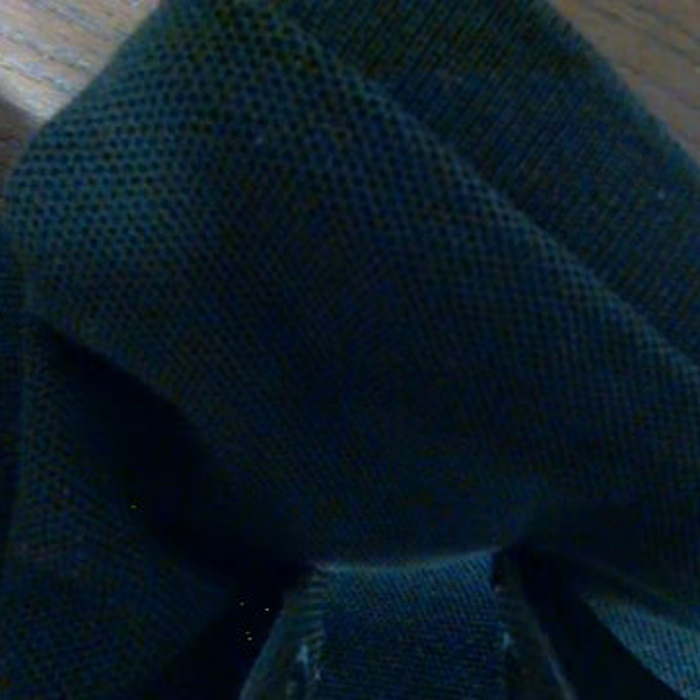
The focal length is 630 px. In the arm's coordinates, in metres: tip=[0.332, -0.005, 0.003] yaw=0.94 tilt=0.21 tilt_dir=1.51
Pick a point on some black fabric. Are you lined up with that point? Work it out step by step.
Black fabric: pixel (473, 438)
Spot straight below the gripper: (391, 575)
Offset right in the picture ~ 0.010 m
Offset up in the picture ~ 0.023 m
Picture right, in the arm's axes = (cos(yaw), sin(yaw)) = (cos(0.94), sin(0.94)) = (0.590, 0.808)
Picture up, in the arm's axes = (-sin(yaw), cos(yaw)) = (-0.808, 0.590)
Move = offset right * picture right + offset up * picture up = 0.010 * (0.590, 0.808) + 0.023 * (-0.808, 0.590) = (-0.013, 0.022) m
Goal = tip + move = (0.332, -0.005) + (-0.013, 0.022) = (0.319, 0.017) m
Length of the move = sqrt((-0.013)**2 + 0.022**2) = 0.026 m
Lined up (within 0.02 m)? 0.026 >= 0.02, so no
